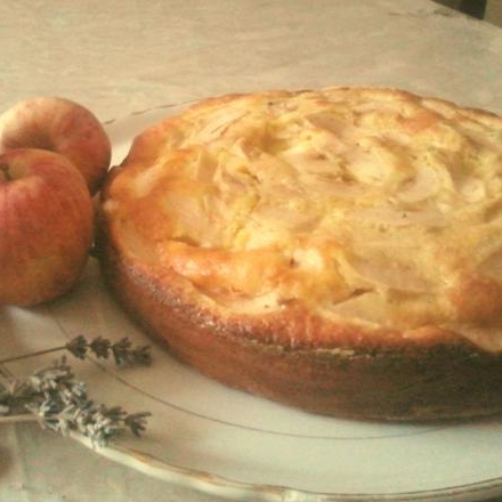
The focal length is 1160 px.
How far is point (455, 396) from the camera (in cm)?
46.8
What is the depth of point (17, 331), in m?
0.515
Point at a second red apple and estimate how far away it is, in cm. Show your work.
Pixel: (21, 226)
Edges: (10, 304), (32, 148)
Apparent span = sqrt((32 - 10)^2 + (304 - 148)^2) = 158 px
True span: about 7.0 cm
Depth = focal length * true span / apparent span = 1160 * 7.0 / 158 = 51.4 cm
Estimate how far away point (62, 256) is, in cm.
52.2
